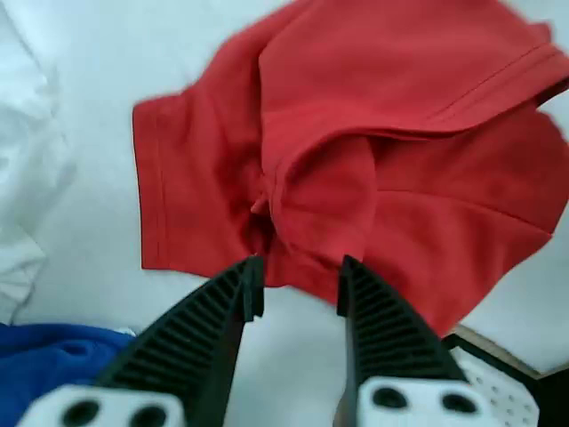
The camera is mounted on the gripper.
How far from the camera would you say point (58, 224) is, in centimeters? About 26.1cm.
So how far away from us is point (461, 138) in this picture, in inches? Maybe 8.6in.
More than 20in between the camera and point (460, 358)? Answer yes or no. no
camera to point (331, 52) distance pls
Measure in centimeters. Close to 21.4cm.
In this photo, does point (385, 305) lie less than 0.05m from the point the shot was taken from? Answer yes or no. no
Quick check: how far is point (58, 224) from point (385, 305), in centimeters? ~23.4cm
